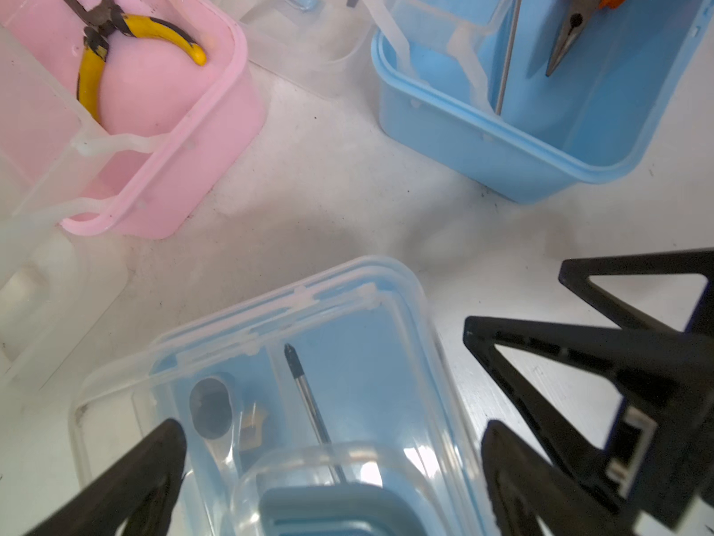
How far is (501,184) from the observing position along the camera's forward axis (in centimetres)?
21.7

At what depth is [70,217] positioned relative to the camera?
0.156 metres

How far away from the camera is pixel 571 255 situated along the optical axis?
232 millimetres

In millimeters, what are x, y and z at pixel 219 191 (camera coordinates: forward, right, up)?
(232, -112, 58)

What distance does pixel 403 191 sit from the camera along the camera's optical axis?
234 mm

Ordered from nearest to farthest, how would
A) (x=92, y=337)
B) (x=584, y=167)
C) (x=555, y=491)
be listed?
1. (x=555, y=491)
2. (x=584, y=167)
3. (x=92, y=337)

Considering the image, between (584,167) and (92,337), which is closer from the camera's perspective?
(584,167)

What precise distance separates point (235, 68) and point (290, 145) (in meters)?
0.072

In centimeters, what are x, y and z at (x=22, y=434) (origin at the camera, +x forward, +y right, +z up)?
(21.7, -26.6, -12.4)

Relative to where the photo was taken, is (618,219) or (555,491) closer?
(555,491)

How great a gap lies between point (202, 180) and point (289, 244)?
0.077 metres

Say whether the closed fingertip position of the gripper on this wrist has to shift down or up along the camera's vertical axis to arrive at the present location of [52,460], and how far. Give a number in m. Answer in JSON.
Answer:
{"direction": "down", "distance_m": 0.092}

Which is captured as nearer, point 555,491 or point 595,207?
point 555,491

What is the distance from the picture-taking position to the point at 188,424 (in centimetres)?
19.2

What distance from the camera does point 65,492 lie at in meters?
0.215

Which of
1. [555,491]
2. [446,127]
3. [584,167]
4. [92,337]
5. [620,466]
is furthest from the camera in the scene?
[92,337]

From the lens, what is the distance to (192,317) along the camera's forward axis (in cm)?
22.5

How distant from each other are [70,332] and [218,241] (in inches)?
5.44

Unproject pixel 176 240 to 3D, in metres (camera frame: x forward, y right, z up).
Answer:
(0.229, -0.145, 0.020)

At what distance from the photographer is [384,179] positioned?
0.235 m

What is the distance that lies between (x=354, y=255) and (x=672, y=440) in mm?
175

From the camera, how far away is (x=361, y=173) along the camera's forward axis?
235 mm

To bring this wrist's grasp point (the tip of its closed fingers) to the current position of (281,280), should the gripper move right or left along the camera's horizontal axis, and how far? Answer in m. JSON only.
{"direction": "left", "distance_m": 0.051}

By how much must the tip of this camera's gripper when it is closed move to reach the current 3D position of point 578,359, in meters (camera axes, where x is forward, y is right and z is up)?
(0.034, 0.097, 0.015)

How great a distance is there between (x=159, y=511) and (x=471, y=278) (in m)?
0.212

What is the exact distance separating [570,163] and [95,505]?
0.720 ft

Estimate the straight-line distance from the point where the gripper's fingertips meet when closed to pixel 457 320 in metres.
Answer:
0.155
